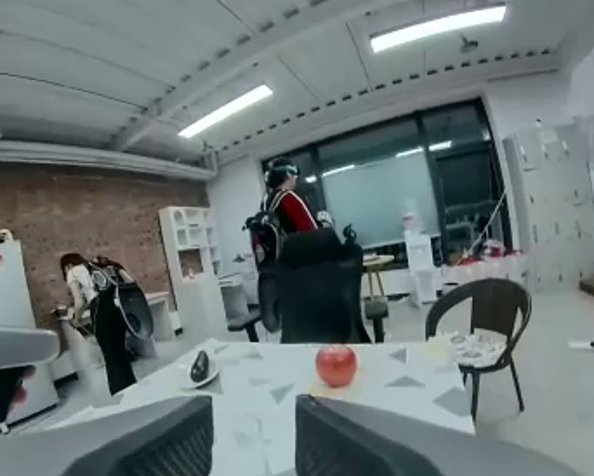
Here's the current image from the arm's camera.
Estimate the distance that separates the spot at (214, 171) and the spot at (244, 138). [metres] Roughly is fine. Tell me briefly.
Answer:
Roughly 0.8 m.
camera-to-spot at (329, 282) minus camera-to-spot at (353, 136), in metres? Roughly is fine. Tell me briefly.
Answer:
About -2.7 m.
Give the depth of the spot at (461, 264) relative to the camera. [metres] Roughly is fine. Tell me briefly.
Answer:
3.1 m from the camera.
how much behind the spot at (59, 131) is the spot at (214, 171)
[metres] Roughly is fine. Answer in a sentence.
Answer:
The spot at (214, 171) sits 2.2 m further back.
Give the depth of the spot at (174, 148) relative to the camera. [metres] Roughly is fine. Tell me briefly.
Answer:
3.9 m, roughly.
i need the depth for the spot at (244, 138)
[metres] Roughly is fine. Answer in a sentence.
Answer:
The camera is 4.2 m from the spot at (244, 138).
